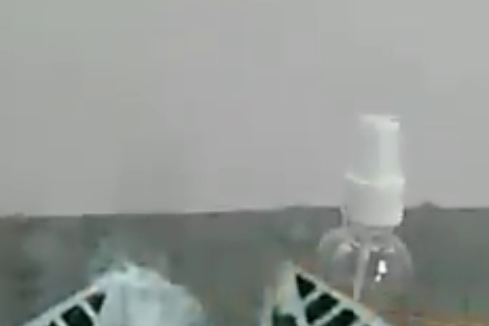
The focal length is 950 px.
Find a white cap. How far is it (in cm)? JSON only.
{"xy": [375, 183], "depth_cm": 36.3}
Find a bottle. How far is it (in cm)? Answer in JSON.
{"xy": [360, 257], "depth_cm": 37.2}
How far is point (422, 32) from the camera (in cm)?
57.4
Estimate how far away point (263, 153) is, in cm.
60.5
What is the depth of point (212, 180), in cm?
61.0
